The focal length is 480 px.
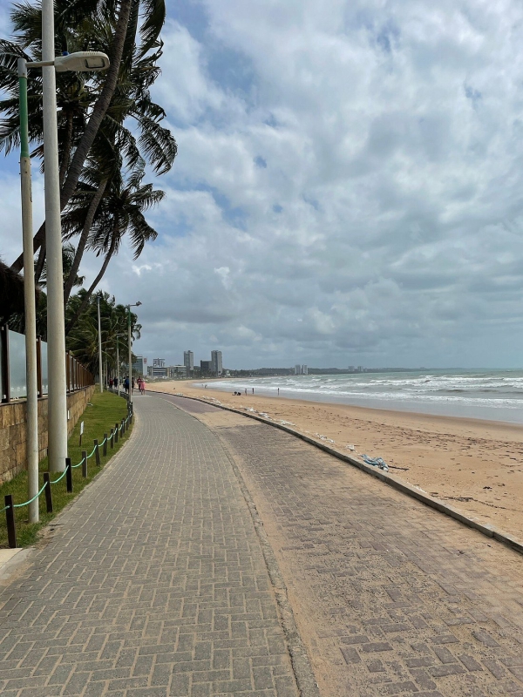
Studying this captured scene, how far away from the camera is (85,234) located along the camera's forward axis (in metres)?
16.3

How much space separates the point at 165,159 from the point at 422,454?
1314 cm

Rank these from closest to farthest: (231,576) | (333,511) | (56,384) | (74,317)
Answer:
1. (231,576)
2. (333,511)
3. (56,384)
4. (74,317)

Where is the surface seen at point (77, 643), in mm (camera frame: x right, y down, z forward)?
(-1274, 2039, 3314)

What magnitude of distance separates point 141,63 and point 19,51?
3945mm

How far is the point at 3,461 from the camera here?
764 centimetres

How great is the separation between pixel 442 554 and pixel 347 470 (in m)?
4.26

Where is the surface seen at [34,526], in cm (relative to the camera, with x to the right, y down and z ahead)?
(-272, 214, 575)

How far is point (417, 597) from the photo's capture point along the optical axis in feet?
13.0

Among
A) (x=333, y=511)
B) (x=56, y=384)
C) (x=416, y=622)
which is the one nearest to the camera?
(x=416, y=622)

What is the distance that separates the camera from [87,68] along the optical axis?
6570 mm

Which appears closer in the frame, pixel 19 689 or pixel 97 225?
pixel 19 689

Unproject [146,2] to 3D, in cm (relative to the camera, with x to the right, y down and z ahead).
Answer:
(-324, -978, 1354)

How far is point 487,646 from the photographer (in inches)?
129

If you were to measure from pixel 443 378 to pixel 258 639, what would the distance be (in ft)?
270

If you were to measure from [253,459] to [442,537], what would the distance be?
221 inches

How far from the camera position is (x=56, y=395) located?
8.40 meters

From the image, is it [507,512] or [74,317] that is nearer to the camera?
[507,512]

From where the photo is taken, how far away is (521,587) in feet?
13.7

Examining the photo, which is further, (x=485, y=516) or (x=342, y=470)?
(x=342, y=470)

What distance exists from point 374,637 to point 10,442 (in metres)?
6.77

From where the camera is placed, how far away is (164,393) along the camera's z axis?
5194 centimetres

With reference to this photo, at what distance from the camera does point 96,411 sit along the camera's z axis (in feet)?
76.3
